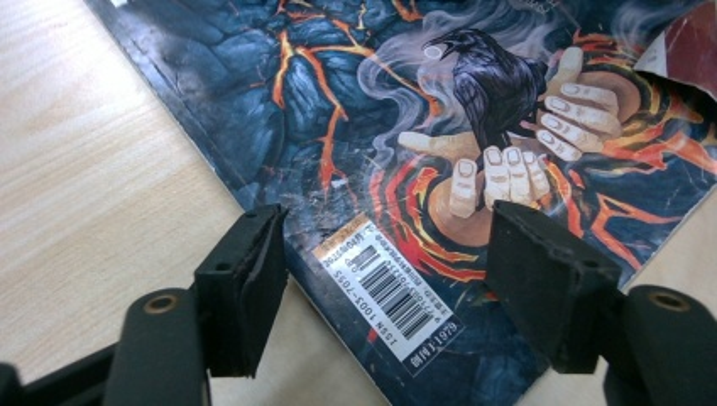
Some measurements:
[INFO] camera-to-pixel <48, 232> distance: 5 inches
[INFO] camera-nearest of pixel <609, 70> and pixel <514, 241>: Pixel <514, 241>
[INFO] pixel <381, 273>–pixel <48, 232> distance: 4 inches
